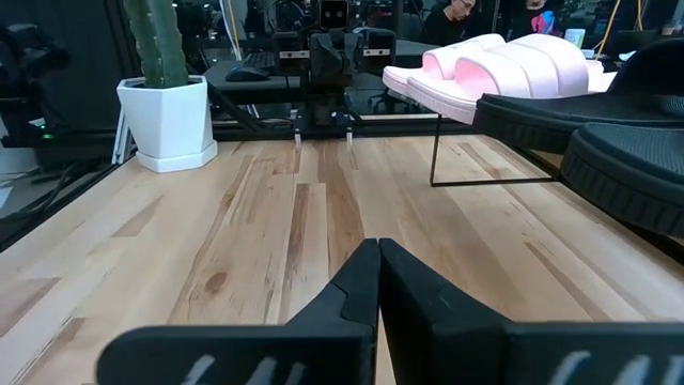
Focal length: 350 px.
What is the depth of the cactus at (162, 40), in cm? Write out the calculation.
True span ~ 6.8 cm
Edge pixels: (136, 46), (181, 36)
Span in the image = sqrt((181 - 136)**2 + (46 - 36)**2) = 46 px
Depth = focal length * true span / span in the image = 350 * 6.8 / 46 = 51.7 cm
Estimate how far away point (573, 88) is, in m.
0.260
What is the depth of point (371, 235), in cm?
40.8
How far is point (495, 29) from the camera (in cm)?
356.4
